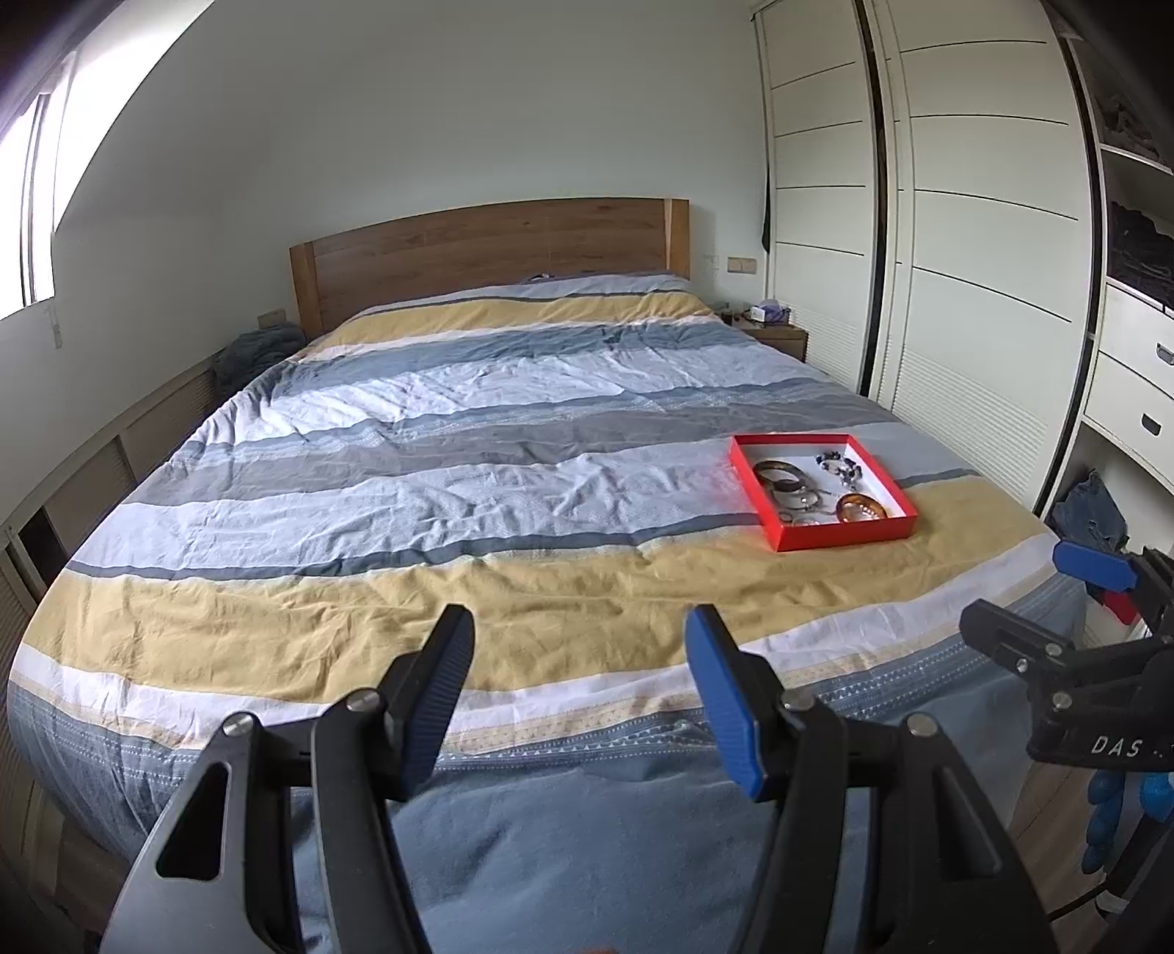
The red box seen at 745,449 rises 3.6 cm from the bed.
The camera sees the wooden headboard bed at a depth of 167.4 cm.
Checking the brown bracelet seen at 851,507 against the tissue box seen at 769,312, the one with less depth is the brown bracelet.
